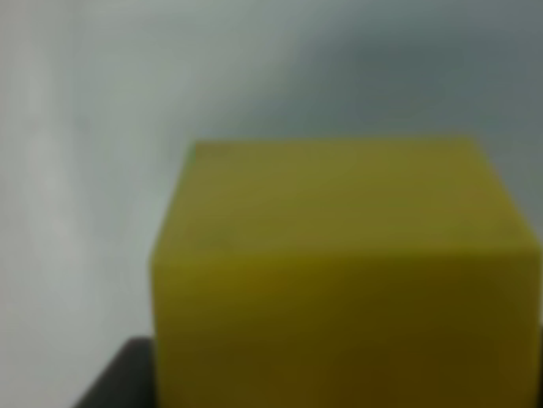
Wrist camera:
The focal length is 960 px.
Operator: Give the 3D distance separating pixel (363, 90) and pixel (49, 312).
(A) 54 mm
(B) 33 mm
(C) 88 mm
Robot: C
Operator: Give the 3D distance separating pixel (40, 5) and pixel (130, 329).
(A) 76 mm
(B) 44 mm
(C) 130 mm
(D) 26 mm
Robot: A
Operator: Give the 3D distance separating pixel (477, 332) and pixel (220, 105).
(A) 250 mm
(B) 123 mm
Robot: B
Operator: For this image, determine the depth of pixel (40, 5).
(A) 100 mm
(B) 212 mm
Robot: B
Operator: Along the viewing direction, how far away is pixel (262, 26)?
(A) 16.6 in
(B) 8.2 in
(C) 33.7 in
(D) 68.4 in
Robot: B
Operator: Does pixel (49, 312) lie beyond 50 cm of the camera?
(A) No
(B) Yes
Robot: A
